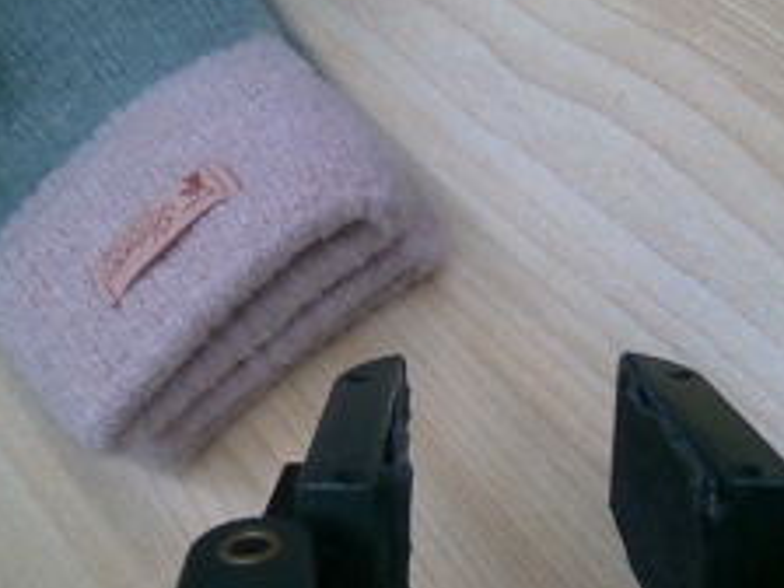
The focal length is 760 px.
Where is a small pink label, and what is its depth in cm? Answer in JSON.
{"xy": [208, 183], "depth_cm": 14.4}
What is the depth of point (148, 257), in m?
0.142
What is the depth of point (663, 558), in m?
0.084
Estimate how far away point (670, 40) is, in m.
0.179
